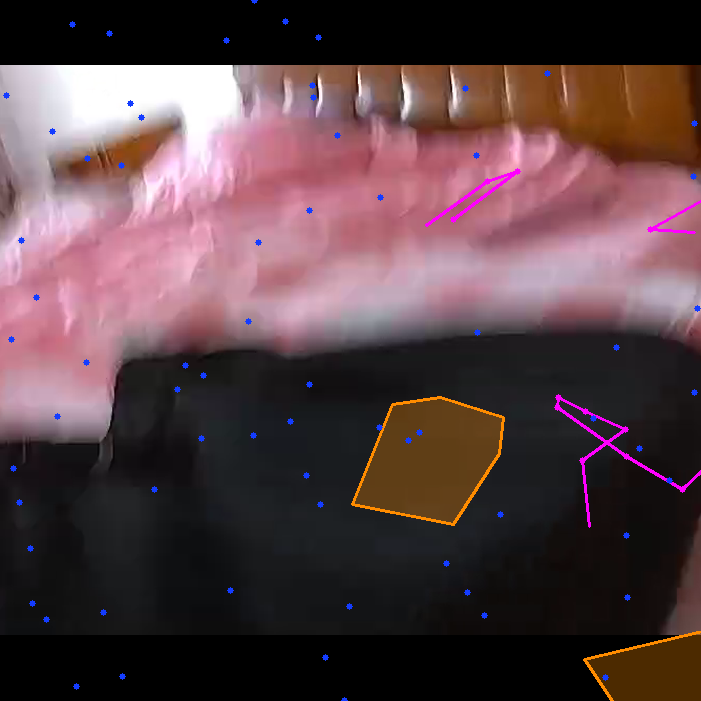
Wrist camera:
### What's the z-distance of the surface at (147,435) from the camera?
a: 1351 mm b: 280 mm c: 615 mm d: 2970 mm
b

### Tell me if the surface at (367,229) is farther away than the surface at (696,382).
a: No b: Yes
b

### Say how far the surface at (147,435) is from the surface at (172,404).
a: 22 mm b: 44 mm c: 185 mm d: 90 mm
a

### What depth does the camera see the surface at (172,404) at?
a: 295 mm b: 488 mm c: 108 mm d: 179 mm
a

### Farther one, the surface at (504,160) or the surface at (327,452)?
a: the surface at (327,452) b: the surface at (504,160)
b

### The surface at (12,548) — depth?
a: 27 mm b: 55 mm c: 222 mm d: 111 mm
c

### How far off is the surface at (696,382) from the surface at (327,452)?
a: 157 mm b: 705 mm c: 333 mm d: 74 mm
a

